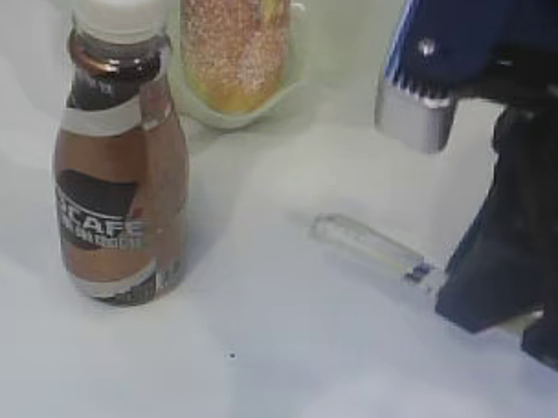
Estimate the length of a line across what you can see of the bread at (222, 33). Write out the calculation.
Actual size ≈ 5.9 cm
Opposite edges: (180, 33), (289, 33)
Apparent size = 289 - 180 = 109 px
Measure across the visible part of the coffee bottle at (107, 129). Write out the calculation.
Actual size ≈ 4.7 cm
Opposite edges: (61, 129), (180, 129)
Apparent size = 180 - 61 = 119 px
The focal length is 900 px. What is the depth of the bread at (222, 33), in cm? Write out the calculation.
Depth = focal length * actual size / apparent size = 900 * 5.9 / 109 = 48.7 cm
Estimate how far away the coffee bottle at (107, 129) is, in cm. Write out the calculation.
Depth = focal length * actual size / apparent size = 900 * 4.7 / 119 = 35.5 cm
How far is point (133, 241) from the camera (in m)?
0.390
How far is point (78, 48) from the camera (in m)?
0.330
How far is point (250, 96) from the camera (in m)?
0.493
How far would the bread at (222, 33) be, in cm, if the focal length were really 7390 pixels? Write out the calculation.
Depth = focal length * actual size / apparent size = 7390 * 5.9 / 109 = 400.0 cm
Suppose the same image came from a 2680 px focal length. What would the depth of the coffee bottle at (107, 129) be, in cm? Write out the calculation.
Depth = focal length * actual size / apparent size = 2680 * 4.7 / 119 = 105.8 cm
